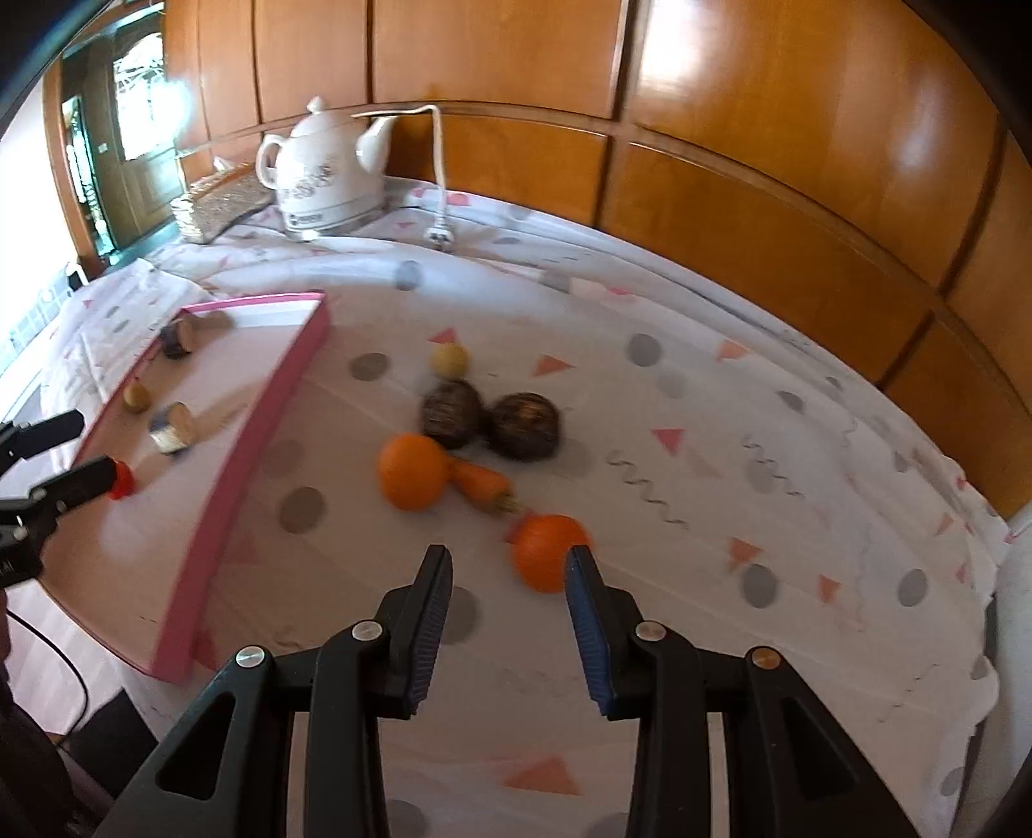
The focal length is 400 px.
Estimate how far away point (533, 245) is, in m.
0.40
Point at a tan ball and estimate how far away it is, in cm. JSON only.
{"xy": [449, 358], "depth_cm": 26.2}
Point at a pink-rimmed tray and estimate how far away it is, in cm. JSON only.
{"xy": [258, 412], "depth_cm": 21.3}
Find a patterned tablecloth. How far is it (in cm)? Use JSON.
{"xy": [743, 451], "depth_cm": 26.0}
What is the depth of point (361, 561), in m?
0.19
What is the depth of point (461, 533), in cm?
20.9
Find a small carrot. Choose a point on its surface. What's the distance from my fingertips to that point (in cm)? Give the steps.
Where the fingertips would meet: at (510, 559), depth ≈ 12.9 cm
Small carrot: at (482, 483), depth ≈ 20.8 cm
Ahead = object depth - fingertip depth = 20.8 - 12.9 = 7.9 cm
Right of the fingertips ≈ -1.4 cm
Down from the fingertips ≈ -1.9 cm
Distance = √(ahead² + right² + down²) = √(7.9² + (-1.4)² + (-1.9)²) = 8.2 cm
